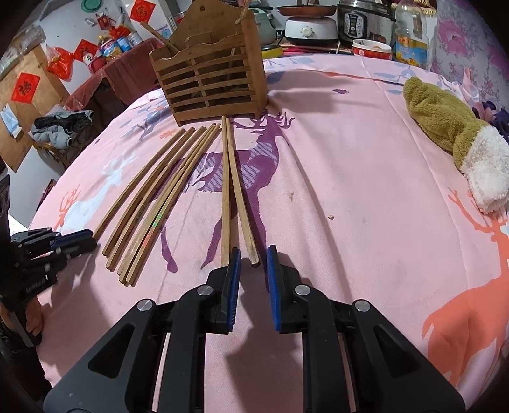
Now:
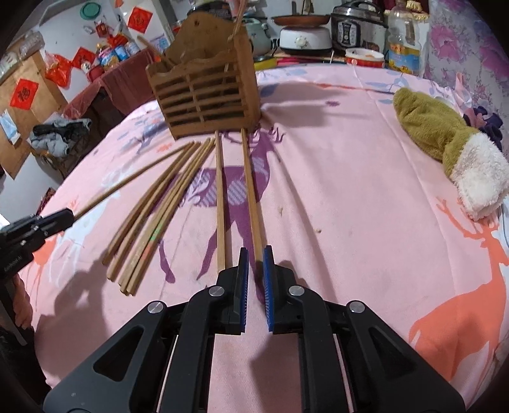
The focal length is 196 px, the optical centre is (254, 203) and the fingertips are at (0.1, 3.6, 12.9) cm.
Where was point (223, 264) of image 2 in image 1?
[227, 254]
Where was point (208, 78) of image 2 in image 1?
[214, 62]
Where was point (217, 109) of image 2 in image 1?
[223, 93]
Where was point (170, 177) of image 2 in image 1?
[173, 162]
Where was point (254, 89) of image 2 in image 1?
[262, 74]
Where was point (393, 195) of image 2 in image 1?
[405, 184]
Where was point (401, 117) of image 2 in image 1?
[411, 106]
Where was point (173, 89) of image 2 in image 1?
[178, 73]
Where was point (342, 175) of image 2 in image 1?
[353, 162]
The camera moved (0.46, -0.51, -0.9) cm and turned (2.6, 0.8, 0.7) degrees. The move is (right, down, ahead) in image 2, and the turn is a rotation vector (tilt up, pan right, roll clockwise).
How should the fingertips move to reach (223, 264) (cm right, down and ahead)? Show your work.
Same point in image 1: (227, 254)
Lens distortion: small
Without the rotation = (227, 254) rotated by (-2.6, -0.8, -0.7) degrees = (225, 264)
Disparity in x = 225 - 223 = 2 px, too small to triangulate
Estimated depth ≈ 13.7 cm
Right of the camera ≈ -2.3 cm
Down from the camera ≈ 4.5 cm
Offset = (right, down, depth) - fingertips = (-2.3, 4.5, 13.7) - (0.1, 3.6, 12.9) = (-2.4, 0.9, 0.8) cm
Would the fingertips close on that exact spot? maybe
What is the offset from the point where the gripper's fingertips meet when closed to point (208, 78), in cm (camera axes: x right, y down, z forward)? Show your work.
Same point in image 1: (214, 62)
Lens distortion: too large to triangulate
Estimated depth ≈ 20.6 cm
Right of the camera ≈ -5.8 cm
Down from the camera ≈ -15.7 cm
Offset = (right, down, depth) - fingertips = (-5.8, -15.7, 20.6) - (0.1, 3.6, 12.9) = (-5.9, -19.3, 7.7) cm
Would the fingertips close on that exact spot? no
